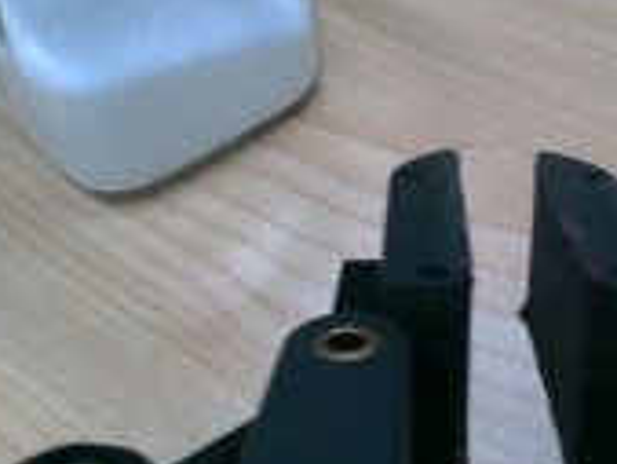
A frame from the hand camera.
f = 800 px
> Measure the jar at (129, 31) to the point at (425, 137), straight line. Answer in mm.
75 millimetres
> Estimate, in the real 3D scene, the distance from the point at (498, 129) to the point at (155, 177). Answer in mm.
84 millimetres
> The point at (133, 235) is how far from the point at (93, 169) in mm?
17 millimetres
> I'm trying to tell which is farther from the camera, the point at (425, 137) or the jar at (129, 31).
The point at (425, 137)
